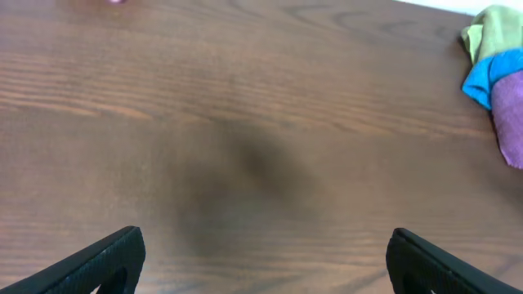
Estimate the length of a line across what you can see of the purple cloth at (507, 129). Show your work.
Physical size ≈ 14.7 cm
Edges: (507, 76), (507, 162)
Apparent size = 162 - 76 = 86 px
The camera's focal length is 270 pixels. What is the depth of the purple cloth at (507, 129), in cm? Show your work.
Depth = focal length · physical size / apparent size = 270 · 14.7 / 86 = 46.2 cm
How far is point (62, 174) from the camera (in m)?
0.270
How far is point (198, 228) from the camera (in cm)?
27.7
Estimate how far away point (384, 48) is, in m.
0.496
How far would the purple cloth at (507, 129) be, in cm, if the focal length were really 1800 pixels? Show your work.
Depth = focal length · physical size / apparent size = 1800 · 14.7 / 86 = 307.7 cm
